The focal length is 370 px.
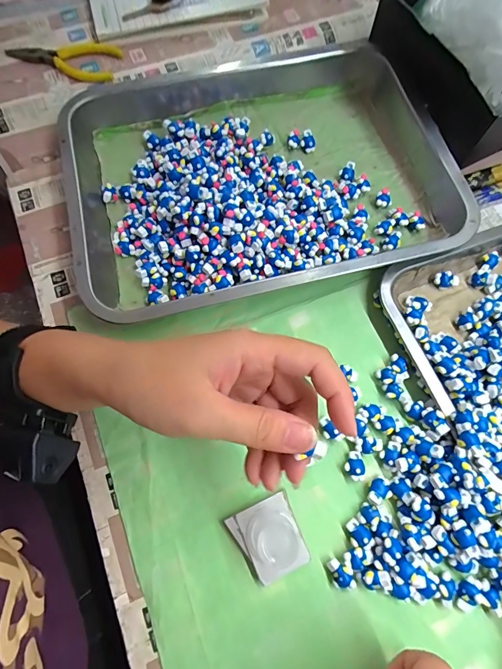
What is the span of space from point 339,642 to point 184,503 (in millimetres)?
141

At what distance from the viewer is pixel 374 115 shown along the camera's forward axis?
1.319ft

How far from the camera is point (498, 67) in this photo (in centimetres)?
30.8

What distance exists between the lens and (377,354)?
0.323 m

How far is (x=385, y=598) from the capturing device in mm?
262

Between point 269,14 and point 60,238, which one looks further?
point 269,14

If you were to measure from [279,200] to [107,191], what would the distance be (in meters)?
0.169

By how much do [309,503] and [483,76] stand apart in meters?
0.391

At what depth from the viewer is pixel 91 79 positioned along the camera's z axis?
0.409 m

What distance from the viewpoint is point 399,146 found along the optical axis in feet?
1.241

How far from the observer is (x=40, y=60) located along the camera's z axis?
43.6 centimetres

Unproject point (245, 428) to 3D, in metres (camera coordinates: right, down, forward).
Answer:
(-0.003, 0.045, 0.177)

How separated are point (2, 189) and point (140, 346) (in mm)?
1520

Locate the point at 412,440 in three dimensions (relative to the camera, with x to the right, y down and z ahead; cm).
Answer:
(12.6, 8.3, 28.6)

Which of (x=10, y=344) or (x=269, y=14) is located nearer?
(x=10, y=344)

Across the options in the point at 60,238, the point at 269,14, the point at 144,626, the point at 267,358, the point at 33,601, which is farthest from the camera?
the point at 269,14

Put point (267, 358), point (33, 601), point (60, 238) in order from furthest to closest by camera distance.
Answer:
point (60, 238)
point (33, 601)
point (267, 358)

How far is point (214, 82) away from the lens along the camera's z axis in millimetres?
397

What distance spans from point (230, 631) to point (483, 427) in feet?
0.764

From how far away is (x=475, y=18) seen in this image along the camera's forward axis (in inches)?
11.58

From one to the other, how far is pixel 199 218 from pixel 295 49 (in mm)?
265

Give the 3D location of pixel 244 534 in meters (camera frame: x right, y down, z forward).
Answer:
(-0.005, 0.145, 0.266)

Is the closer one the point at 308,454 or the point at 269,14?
the point at 308,454
